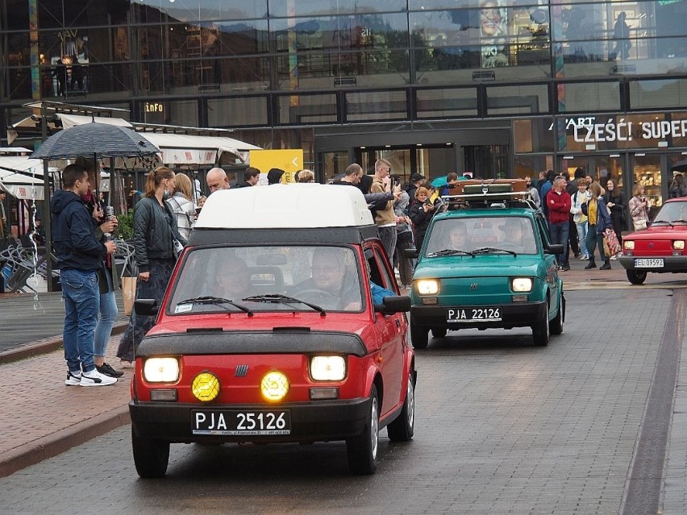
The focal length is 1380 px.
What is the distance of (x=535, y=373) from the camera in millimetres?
13180

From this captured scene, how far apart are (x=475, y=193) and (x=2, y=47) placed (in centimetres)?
3156

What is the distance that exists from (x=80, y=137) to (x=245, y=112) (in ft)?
96.4

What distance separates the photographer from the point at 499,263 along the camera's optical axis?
1584cm

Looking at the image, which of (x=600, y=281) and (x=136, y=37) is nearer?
(x=600, y=281)

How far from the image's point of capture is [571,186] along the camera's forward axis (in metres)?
33.2

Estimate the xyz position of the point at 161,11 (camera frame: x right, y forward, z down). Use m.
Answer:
(-5.89, 44.69, -7.96)

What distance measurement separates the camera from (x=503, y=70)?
143 ft

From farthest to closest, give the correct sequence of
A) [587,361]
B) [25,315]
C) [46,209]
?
1. [46,209]
2. [25,315]
3. [587,361]

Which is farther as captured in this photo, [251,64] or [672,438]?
[251,64]

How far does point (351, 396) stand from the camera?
25.7ft

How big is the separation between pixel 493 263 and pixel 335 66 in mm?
28928

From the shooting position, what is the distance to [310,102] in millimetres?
44312

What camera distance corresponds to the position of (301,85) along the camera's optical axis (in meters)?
44.3

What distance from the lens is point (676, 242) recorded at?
80.9 ft

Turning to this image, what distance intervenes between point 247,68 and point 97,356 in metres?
32.5

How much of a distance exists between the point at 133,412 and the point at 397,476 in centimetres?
159

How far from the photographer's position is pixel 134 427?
26.3 feet

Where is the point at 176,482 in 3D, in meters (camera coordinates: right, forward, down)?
(-0.99, 8.17, 1.33)

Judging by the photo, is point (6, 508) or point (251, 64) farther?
point (251, 64)

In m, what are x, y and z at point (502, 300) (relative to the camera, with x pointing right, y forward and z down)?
(1.78, 15.41, 0.48)

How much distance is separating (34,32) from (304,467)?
38885 millimetres

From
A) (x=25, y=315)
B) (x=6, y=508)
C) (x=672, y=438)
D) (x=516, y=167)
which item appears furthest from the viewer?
(x=516, y=167)
